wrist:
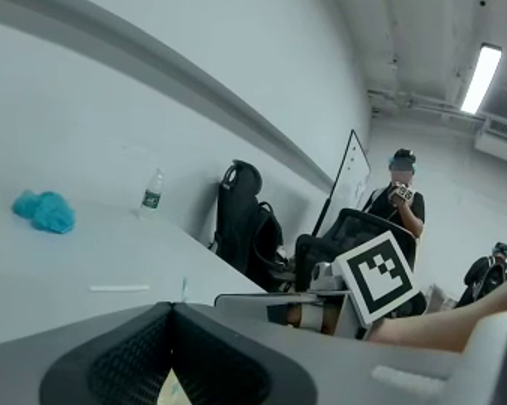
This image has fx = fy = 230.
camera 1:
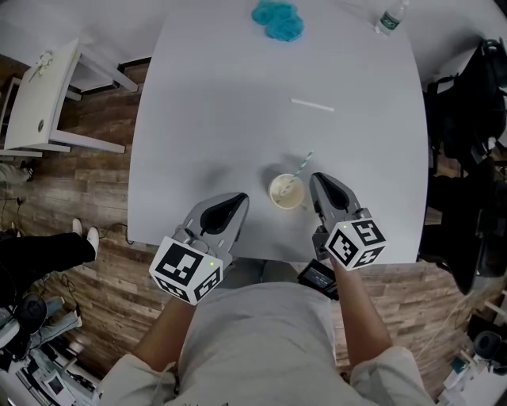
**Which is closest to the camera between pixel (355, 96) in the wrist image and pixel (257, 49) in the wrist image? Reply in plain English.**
I'd say pixel (257, 49) in the wrist image.

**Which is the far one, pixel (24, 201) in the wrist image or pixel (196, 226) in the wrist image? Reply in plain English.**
Pixel (196, 226) in the wrist image is the farther one.

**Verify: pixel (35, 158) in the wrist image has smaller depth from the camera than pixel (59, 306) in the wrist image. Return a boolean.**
false

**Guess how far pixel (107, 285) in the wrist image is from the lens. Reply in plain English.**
About 36.2 centimetres from the camera.

